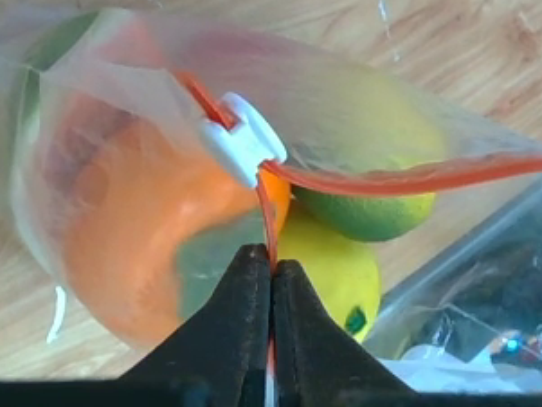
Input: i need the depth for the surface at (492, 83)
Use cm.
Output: 51.2cm
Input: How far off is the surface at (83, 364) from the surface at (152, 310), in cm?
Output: 14.9cm
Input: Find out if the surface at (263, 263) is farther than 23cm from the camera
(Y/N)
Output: N
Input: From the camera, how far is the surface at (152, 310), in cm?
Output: 22.8cm
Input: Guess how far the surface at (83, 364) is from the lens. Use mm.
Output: 358mm
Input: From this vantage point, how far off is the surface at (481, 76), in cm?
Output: 50.2cm
